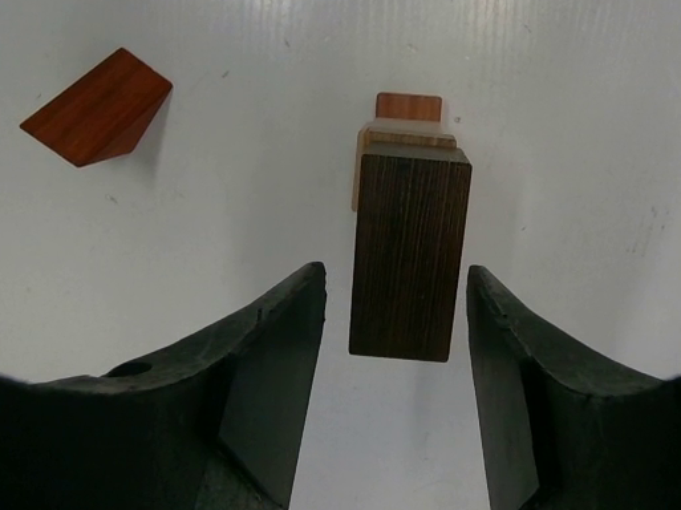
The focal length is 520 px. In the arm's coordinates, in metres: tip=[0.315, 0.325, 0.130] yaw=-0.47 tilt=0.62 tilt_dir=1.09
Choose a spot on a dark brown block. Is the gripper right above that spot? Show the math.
Dark brown block: pixel (416, 187)
Spot straight below the gripper: (394, 275)
Error right in the picture ≈ 0.007 m
Error up in the picture ≈ 0.027 m
Picture right, in the arm's axes = (cos(yaw), sin(yaw)) = (cos(-0.47), sin(-0.47)) = (0.892, -0.453)
Picture up, in the arm's axes = (-sin(yaw), cos(yaw)) = (0.453, 0.892)
Move = error right × picture right + error up × picture up = 0.007 × (0.892, -0.453) + 0.027 × (0.453, 0.892) = (0.018, 0.021) m
Target = tip + move = (0.315, 0.325) + (0.018, 0.021) = (0.333, 0.346) m
Length of the move = √(0.018² + 0.021²) = 0.028 m
Lined up (within 0.02 m)? 0.028 ≥ 0.02, so no
